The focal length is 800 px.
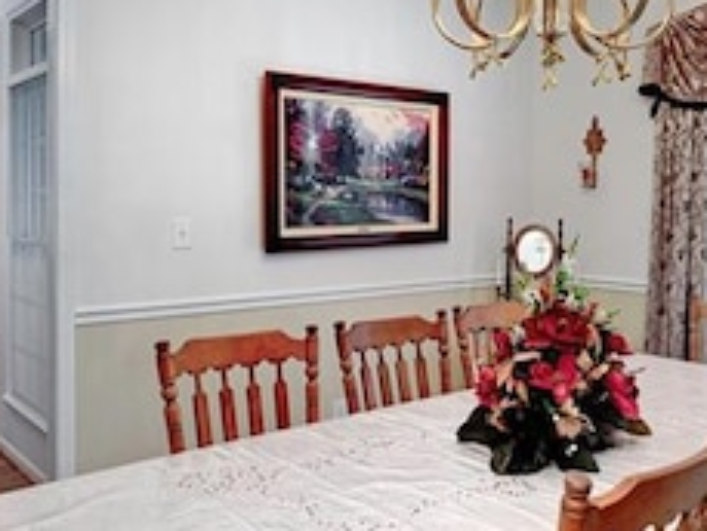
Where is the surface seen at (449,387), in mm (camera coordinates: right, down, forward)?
(370, 443, 2956)

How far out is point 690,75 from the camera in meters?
3.65

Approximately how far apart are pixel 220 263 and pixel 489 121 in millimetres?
1811

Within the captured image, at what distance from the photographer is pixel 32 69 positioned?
3.91 m

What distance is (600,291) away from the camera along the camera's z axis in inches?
169

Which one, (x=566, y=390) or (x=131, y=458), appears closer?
(x=566, y=390)

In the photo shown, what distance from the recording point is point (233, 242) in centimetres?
357

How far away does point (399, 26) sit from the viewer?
13.2ft

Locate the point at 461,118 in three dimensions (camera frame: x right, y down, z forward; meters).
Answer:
(0.61, -0.82, 4.32)

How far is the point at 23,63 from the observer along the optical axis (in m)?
4.15

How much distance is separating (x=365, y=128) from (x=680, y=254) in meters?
1.66

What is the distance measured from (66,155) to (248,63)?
0.88m

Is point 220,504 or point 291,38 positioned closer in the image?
point 220,504

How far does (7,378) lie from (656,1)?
154 inches

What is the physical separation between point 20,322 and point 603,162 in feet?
10.3

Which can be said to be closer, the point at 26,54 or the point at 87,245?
the point at 87,245

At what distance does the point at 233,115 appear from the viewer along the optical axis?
3.51 m

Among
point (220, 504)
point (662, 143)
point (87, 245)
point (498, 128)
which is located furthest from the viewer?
point (498, 128)

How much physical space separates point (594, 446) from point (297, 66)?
92.1 inches

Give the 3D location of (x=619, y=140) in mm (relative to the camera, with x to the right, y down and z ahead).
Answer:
(1448, -683, 4143)

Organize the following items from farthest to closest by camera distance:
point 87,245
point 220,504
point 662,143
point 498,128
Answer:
point 498,128 > point 662,143 > point 87,245 > point 220,504

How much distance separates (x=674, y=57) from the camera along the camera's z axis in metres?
3.72

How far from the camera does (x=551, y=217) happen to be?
14.9 feet
